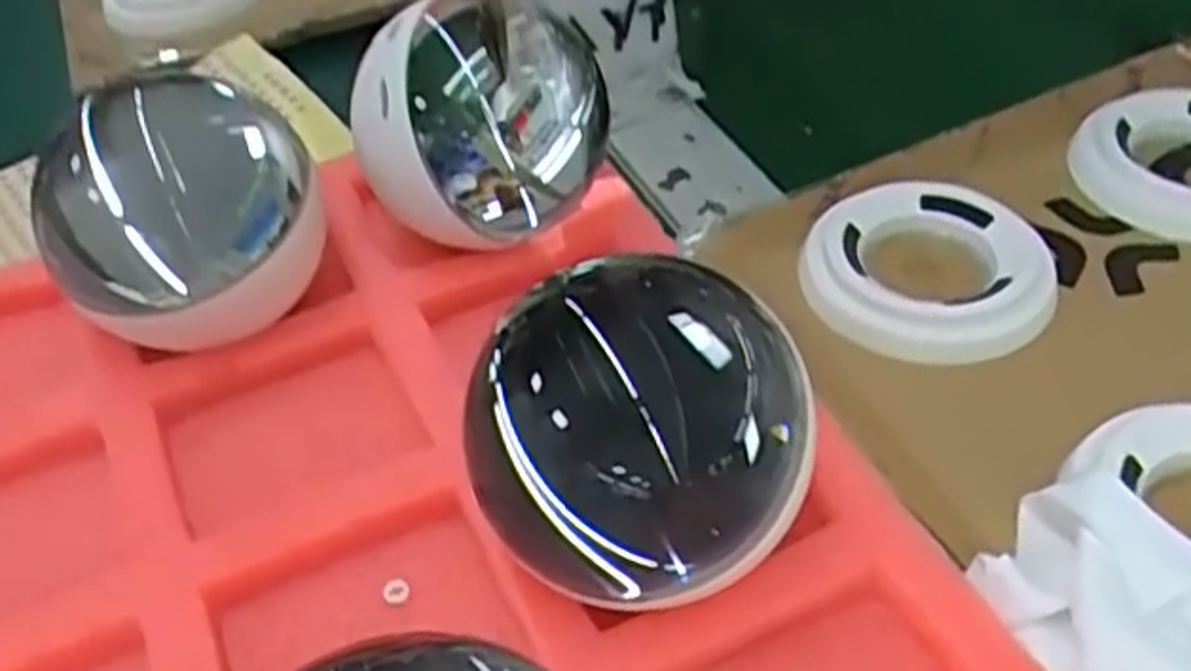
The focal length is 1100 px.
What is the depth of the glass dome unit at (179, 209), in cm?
31.2
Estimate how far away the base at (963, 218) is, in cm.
32.7
